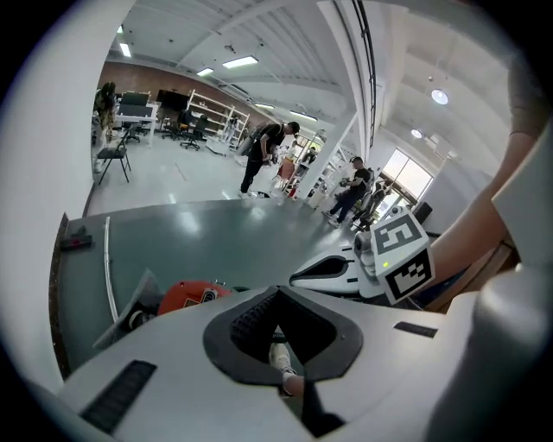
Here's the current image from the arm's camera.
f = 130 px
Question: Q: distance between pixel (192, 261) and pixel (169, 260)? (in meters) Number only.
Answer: 0.15

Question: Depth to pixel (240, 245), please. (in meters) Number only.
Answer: 1.08

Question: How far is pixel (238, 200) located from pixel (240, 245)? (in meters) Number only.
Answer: 0.79

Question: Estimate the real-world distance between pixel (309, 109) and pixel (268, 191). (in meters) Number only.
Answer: 3.57

